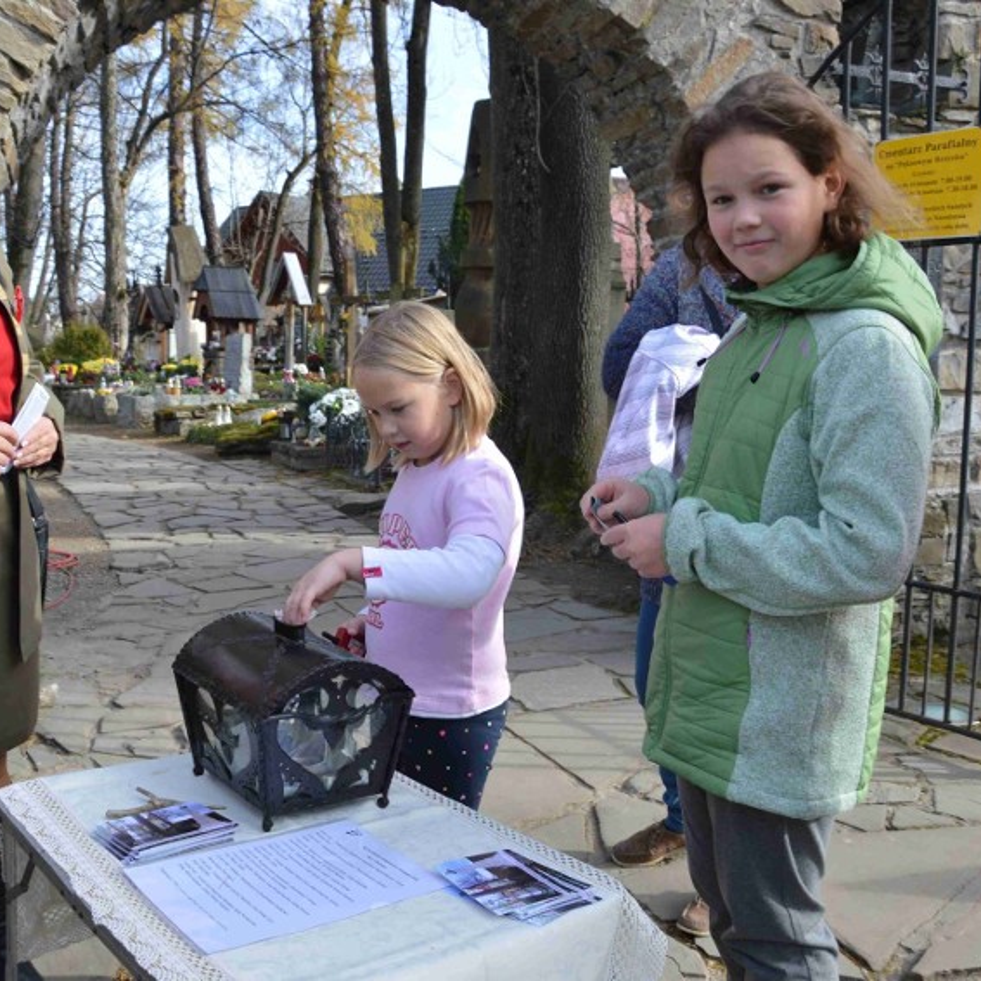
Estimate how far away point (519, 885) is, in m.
1.477
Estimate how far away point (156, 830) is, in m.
1.615
